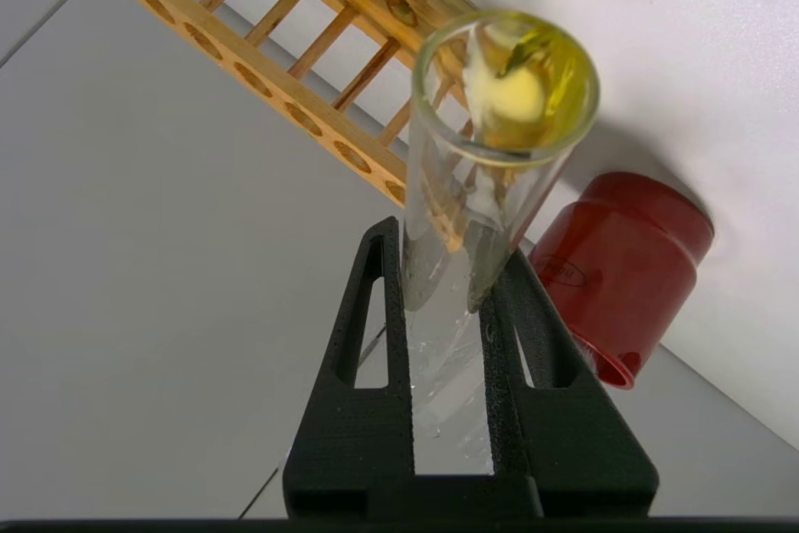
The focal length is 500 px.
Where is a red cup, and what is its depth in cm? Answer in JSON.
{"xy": [623, 246], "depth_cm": 23.6}
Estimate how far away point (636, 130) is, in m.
0.226
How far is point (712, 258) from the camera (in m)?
0.273
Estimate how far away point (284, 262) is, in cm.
42.4
